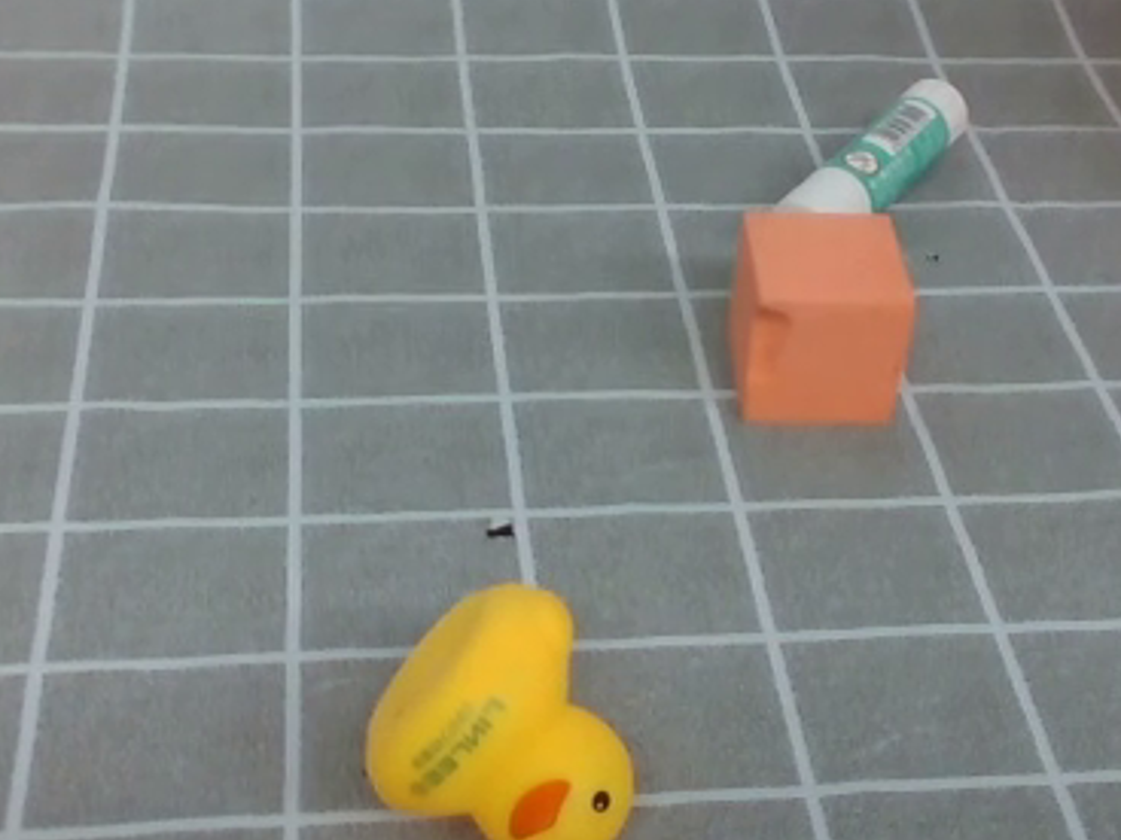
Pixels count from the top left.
<question>How wide does the hand have to open to take the small orange cube at (827, 305) (meters)? Number only.</question>
<answer>0.043</answer>
<question>Between the green-and-white tube at (909, 138) and the small orange cube at (827, 305), what's the distance (meters)? Number only.</question>
<answer>0.116</answer>
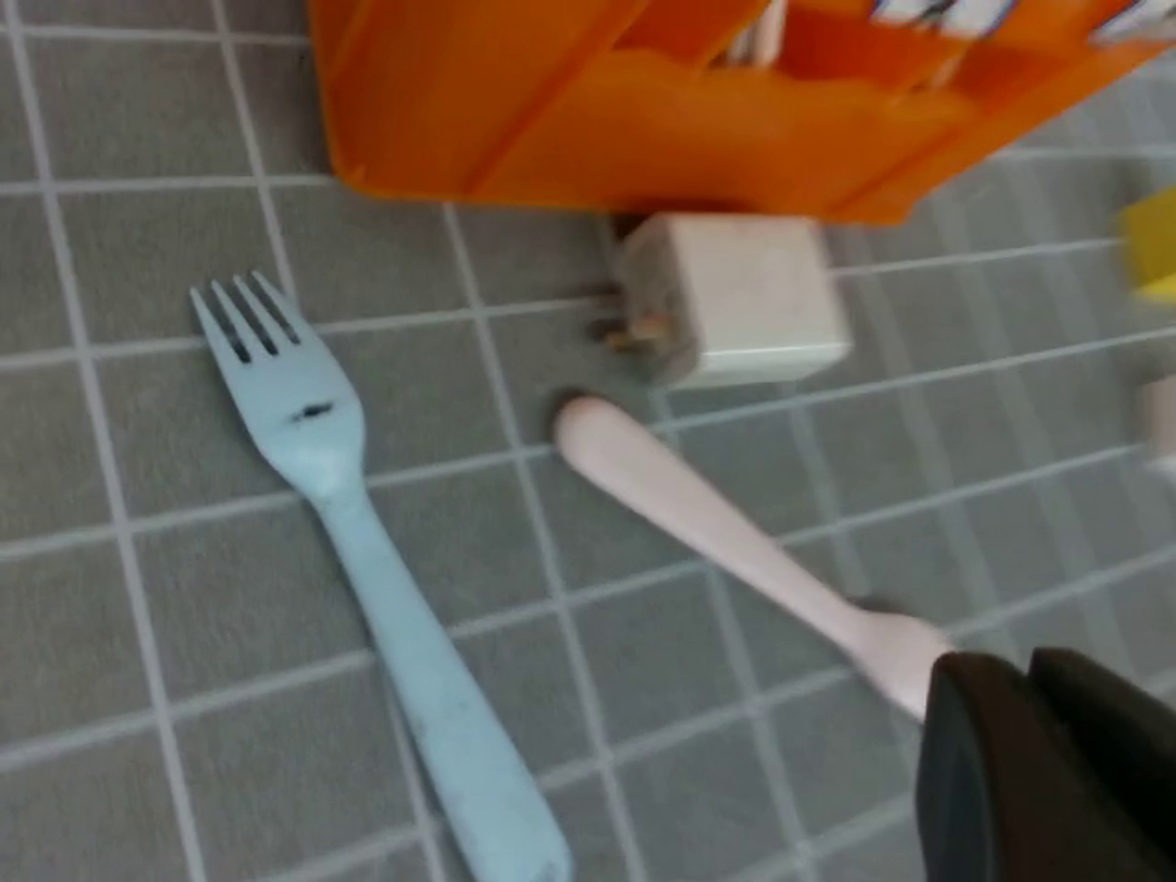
<question>How wide does the hand have to open to take the white charger block at (737, 293) (meters)? Number only.</question>
<answer>0.064</answer>
<question>Between the white charger block at (737, 293) and the light blue fork at (296, 399), what's the distance (meters)? Number only.</question>
<answer>0.129</answer>
